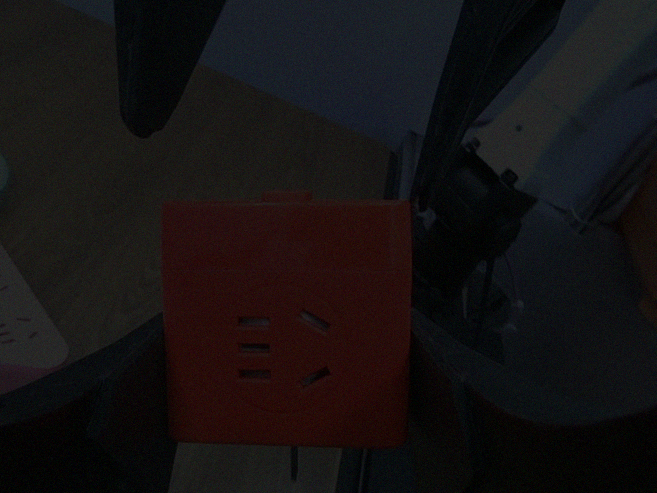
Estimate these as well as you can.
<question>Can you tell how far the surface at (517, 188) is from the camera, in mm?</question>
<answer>Approx. 401 millimetres.</answer>
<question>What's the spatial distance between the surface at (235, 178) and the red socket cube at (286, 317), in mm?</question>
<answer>Approx. 435 millimetres.</answer>
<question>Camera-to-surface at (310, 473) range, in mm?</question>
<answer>Approx. 320 millimetres.</answer>
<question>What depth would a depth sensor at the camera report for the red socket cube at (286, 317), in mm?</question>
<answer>Approx. 112 millimetres.</answer>
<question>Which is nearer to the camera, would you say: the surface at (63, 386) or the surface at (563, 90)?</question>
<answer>The surface at (63, 386).</answer>
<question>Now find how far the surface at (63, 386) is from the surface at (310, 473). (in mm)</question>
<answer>Approx. 274 millimetres.</answer>
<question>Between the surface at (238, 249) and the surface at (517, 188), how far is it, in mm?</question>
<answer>Approx. 342 millimetres.</answer>
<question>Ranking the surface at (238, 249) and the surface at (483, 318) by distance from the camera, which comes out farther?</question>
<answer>The surface at (483, 318).</answer>
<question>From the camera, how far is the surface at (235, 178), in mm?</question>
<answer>Approx. 527 millimetres.</answer>
